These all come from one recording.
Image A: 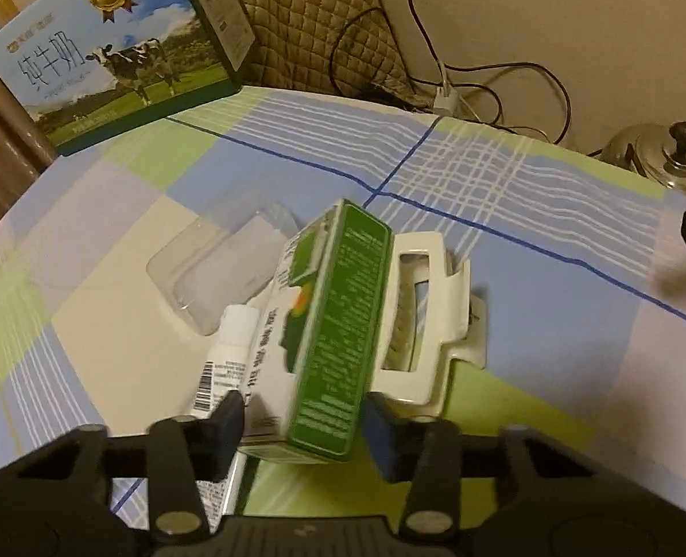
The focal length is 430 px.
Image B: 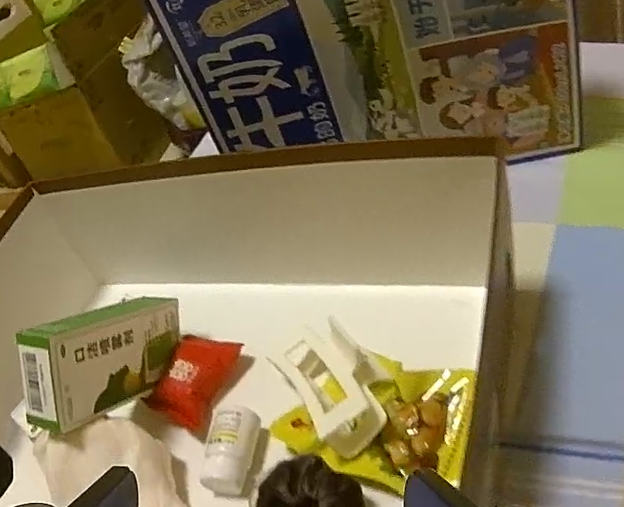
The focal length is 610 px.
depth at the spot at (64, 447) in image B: 12.5 inches
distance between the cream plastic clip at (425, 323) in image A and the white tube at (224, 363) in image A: 3.8 inches
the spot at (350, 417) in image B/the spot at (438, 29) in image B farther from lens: The spot at (438, 29) in image B
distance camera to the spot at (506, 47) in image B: 15.8 inches
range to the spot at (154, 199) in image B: 16.2 inches
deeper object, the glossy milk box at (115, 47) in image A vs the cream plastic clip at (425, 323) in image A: The glossy milk box
